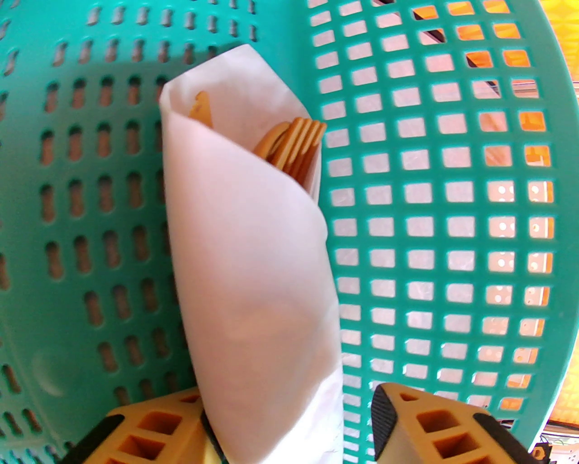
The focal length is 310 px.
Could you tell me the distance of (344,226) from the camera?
0.404ft

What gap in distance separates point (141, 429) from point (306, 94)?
0.130 meters

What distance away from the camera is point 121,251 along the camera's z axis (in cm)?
7.4

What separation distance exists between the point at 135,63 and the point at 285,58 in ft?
0.200

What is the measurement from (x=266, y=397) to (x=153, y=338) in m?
0.038

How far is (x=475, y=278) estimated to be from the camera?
9.5 centimetres

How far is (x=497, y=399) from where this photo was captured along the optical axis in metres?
0.090

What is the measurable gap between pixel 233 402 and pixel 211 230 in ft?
0.133

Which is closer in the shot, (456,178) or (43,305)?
(43,305)

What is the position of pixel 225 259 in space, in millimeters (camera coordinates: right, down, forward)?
(-13, 4, 62)

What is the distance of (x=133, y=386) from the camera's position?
0.075 m

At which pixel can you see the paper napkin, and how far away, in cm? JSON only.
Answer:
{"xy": [244, 253], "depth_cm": 6.4}

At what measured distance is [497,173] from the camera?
0.274 ft

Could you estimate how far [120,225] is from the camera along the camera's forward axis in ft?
0.240

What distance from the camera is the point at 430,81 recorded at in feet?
0.295

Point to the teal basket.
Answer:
[429,190]

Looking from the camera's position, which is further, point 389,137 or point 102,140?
point 389,137

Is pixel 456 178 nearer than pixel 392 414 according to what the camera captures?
No

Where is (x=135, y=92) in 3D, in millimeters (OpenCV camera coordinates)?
(-46, -44, 72)
